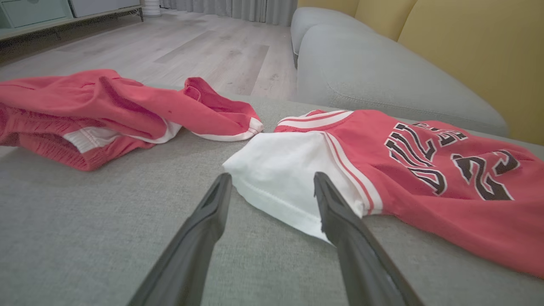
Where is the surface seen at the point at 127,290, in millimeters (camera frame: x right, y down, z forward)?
(-93, 83, 129)

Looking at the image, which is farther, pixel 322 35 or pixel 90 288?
pixel 322 35

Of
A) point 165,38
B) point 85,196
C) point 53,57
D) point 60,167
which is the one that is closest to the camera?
point 85,196

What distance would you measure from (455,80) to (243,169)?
0.90m

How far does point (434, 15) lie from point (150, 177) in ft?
4.79

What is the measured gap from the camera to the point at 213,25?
2.53 m

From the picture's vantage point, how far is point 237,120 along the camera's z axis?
249mm

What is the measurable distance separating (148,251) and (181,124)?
0.12 meters

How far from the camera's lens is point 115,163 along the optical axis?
0.20 m

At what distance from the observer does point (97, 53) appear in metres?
1.42

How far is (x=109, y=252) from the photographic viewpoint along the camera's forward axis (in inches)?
5.64

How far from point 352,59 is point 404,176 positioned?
2.039 feet

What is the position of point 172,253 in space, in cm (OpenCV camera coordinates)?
(-3.1, 2.8, 6.3)

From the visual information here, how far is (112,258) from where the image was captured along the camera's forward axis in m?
0.14

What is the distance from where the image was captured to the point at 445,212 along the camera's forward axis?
176 millimetres

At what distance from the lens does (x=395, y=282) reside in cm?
5.5

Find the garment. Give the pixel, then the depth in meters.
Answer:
(425, 178), 0.193 meters

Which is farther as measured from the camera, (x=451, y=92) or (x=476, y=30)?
(x=476, y=30)

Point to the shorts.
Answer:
[85, 110]
